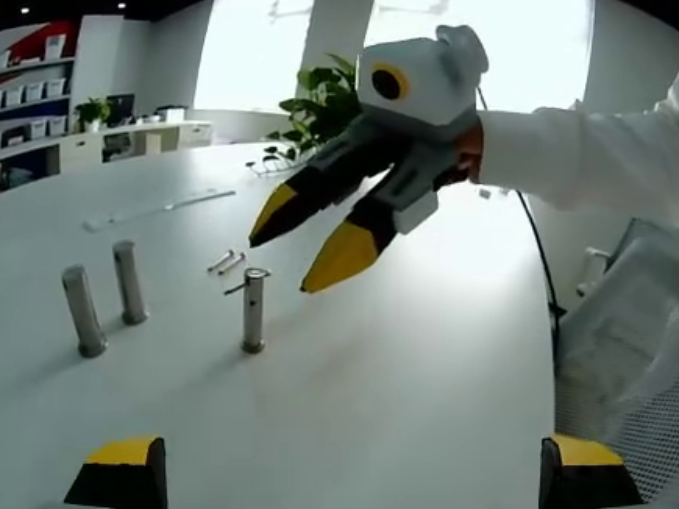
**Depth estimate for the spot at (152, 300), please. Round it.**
0.26 m

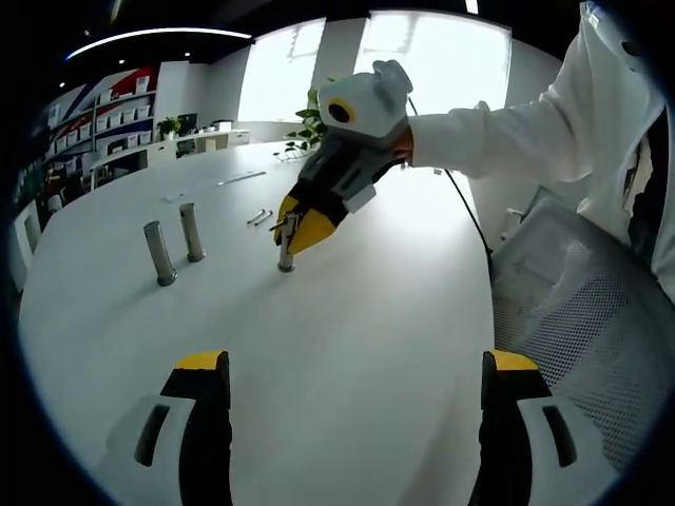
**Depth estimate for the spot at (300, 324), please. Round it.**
0.18 m

